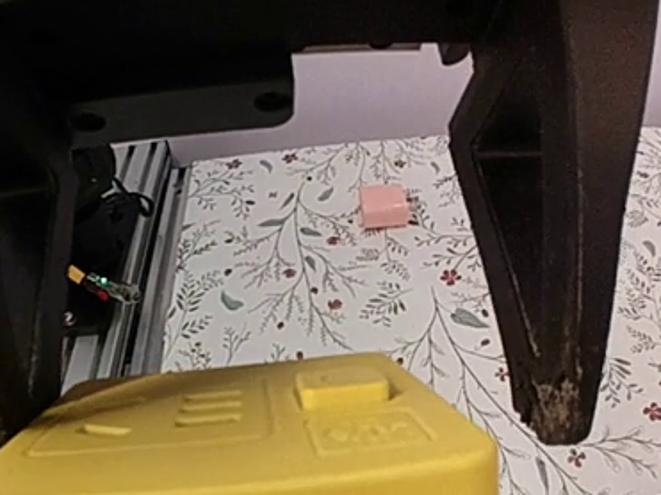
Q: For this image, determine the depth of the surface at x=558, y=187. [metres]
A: 0.085
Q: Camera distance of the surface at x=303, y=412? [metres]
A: 0.076
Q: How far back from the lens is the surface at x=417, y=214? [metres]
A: 0.594
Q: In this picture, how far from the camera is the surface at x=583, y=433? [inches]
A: 3.2
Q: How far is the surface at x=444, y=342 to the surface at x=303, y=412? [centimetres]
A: 41.0
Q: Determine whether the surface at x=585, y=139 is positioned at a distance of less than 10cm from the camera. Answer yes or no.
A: yes
